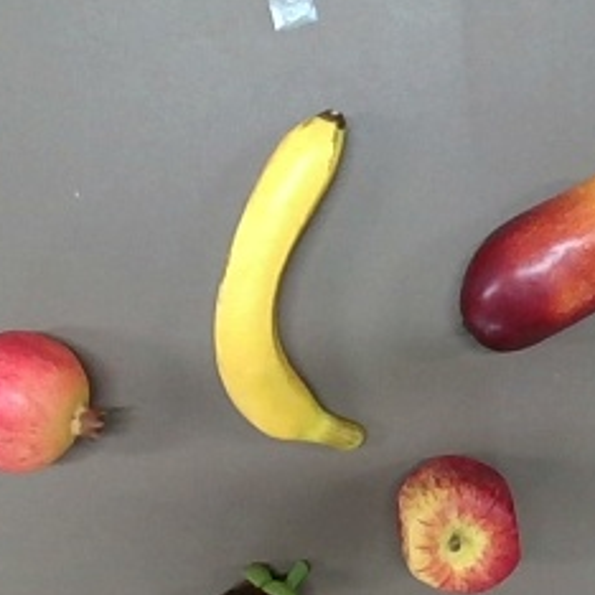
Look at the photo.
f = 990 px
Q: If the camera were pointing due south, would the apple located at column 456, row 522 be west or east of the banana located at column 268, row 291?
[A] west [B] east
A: [A]
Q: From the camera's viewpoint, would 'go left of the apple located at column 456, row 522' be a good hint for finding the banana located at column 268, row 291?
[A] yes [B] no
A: [A]
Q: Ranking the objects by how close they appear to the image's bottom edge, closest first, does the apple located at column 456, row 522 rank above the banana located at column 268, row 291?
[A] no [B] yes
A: [B]
